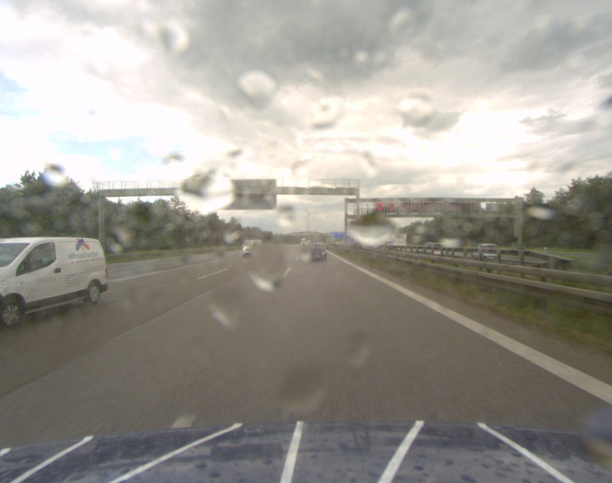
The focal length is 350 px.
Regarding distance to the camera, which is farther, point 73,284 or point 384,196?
point 384,196

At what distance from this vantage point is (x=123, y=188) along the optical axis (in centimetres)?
4048

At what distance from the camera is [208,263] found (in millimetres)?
29474

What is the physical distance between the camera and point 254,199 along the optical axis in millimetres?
41265

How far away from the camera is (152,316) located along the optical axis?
27.0 feet

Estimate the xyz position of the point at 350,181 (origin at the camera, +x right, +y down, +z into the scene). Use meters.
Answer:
(4.97, -6.78, 40.45)

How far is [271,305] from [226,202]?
1333 inches

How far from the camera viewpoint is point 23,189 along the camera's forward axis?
43882 millimetres

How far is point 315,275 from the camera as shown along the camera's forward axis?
54.1ft

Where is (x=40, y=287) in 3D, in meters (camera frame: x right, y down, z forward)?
(-5.70, 0.99, 7.47)

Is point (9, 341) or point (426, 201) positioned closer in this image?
point (9, 341)

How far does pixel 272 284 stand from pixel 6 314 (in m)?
8.26

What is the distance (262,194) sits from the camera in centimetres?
4017

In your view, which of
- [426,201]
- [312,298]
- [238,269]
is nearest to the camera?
[312,298]

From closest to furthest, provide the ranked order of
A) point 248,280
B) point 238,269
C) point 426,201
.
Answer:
point 248,280 → point 238,269 → point 426,201

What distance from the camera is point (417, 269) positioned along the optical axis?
13.3m

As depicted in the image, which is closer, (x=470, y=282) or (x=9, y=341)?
(x=9, y=341)

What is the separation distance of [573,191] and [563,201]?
26.2 feet

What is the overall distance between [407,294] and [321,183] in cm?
3155

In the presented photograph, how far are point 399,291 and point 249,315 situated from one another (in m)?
5.05

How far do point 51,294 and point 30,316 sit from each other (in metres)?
0.67

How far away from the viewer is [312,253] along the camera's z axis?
30715mm

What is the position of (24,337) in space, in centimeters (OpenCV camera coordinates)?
(-533, 182, 657)
